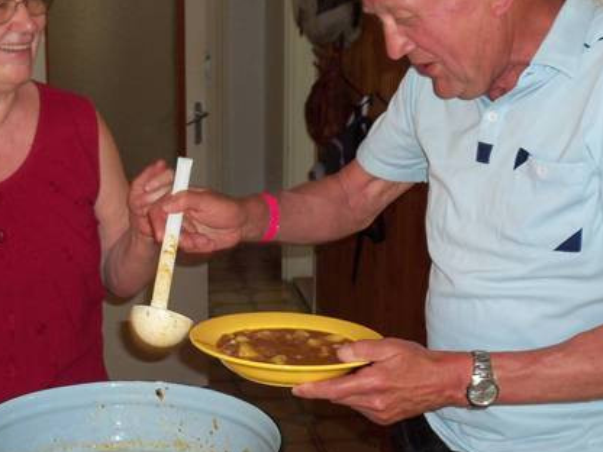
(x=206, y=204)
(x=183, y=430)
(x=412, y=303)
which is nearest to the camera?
(x=183, y=430)

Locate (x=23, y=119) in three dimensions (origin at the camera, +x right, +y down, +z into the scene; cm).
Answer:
(-45, -17, 156)

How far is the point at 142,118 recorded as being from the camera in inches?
155

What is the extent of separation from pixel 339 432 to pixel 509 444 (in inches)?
95.6

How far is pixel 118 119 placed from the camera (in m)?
3.85

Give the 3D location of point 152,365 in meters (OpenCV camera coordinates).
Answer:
(-0.58, 0.54, 3.80)

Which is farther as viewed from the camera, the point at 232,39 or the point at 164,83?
the point at 232,39

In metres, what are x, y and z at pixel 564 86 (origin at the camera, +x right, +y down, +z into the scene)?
(0.33, -0.18, 1.27)

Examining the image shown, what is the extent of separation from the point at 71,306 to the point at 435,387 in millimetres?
610

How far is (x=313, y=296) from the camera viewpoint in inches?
195

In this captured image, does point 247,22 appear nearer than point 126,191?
No

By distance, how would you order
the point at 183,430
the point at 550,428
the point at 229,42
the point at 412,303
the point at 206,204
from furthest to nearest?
1. the point at 229,42
2. the point at 412,303
3. the point at 206,204
4. the point at 550,428
5. the point at 183,430

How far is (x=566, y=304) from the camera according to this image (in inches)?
51.2

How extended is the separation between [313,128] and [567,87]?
3177 millimetres

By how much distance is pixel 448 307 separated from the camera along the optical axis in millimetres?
1414

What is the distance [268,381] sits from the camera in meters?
1.21

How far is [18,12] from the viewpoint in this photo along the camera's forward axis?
149cm

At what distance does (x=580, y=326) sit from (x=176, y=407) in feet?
1.75

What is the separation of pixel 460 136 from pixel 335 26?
2.78 m

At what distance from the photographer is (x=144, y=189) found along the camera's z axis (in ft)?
5.06

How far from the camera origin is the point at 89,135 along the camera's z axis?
62.6 inches

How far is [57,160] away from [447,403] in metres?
0.72

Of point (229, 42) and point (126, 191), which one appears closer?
point (126, 191)
